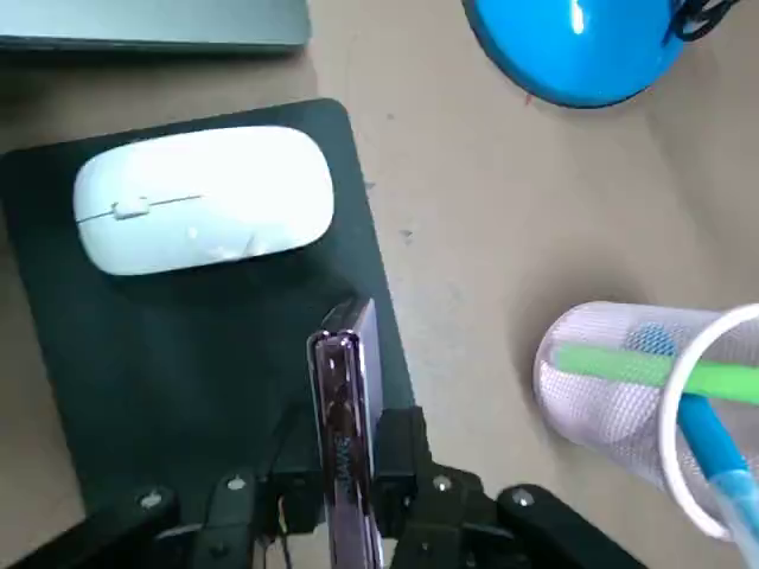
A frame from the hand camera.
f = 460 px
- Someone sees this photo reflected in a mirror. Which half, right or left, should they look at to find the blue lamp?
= left
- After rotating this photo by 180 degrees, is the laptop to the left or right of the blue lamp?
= right
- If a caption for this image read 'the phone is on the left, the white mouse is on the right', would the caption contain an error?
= yes
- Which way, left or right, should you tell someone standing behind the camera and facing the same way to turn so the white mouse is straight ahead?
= left
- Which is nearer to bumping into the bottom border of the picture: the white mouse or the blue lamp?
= the white mouse
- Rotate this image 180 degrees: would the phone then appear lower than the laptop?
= no
